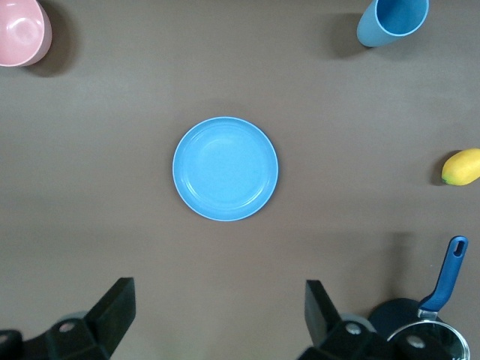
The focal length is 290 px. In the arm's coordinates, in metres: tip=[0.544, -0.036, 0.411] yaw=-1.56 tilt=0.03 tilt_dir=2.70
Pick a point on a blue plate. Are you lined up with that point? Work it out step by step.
Blue plate: at (226, 163)
Spot straight below the gripper: (237, 181)
Error right in the picture: about -0.022 m
Error up in the picture: about 0.036 m
Picture right, in the arm's axes = (cos(yaw), sin(yaw)) = (cos(-1.56), sin(-1.56)) = (0.011, -1.000)
Picture up, in the arm's axes = (-sin(yaw), cos(yaw)) = (1.000, 0.011)
Move = error right * picture right + error up * picture up = -0.022 * (0.011, -1.000) + 0.036 * (1.000, 0.011) = (0.036, 0.022) m
Target = tip + move = (0.544, -0.036) + (0.036, 0.022) = (0.580, -0.014) m
Length of the move = sqrt(0.036^2 + 0.022^2) = 0.042 m
Lined up (within 0.02 m)? 0.042 >= 0.02, so no
